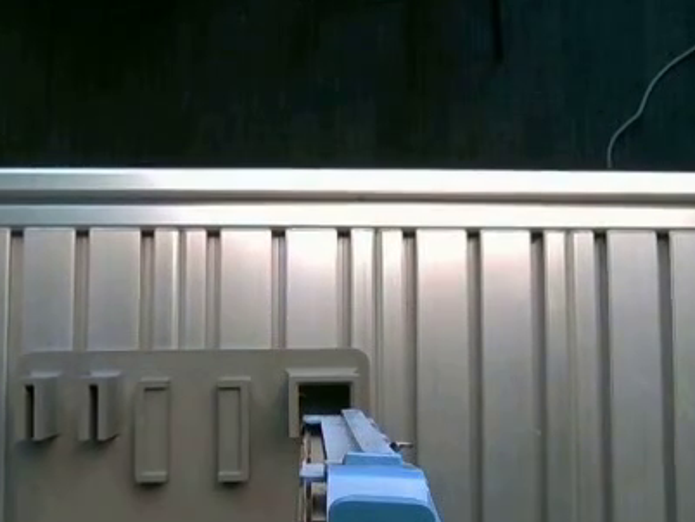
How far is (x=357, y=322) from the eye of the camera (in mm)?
413

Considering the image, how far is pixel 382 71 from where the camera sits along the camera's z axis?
125.1 centimetres

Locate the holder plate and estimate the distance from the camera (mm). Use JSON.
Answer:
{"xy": [182, 419], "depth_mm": 387}

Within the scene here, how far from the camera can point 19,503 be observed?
0.380 m

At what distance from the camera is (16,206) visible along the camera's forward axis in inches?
15.96

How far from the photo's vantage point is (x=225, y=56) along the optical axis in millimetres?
1239

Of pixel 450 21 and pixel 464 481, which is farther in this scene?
pixel 450 21

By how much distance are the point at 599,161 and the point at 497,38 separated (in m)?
0.288

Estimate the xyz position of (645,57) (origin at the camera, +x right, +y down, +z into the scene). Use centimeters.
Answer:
(54.1, -36.8, 128.5)

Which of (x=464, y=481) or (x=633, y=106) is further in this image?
(x=633, y=106)

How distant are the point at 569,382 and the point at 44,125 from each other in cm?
108.2

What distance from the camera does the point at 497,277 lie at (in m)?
0.422

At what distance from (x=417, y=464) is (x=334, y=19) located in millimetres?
1019

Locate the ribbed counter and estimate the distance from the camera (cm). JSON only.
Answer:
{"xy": [631, 401], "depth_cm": 41.8}

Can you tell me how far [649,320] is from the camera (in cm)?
42.5

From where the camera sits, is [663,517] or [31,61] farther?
[31,61]

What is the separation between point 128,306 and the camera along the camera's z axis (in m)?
0.404

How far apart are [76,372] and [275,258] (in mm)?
134

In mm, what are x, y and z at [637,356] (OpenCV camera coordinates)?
(177, 59, 422)
